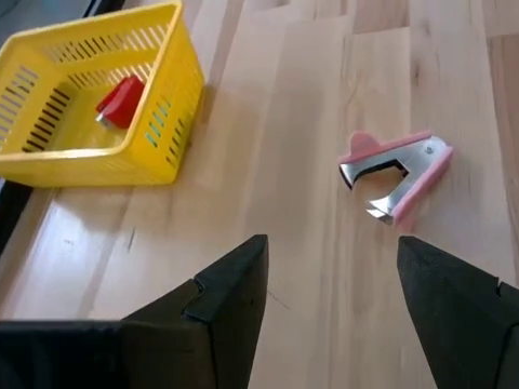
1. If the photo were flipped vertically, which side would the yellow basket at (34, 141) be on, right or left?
left
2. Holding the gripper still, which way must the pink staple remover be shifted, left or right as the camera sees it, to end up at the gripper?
left
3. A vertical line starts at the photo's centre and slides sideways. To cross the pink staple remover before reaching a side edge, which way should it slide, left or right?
right
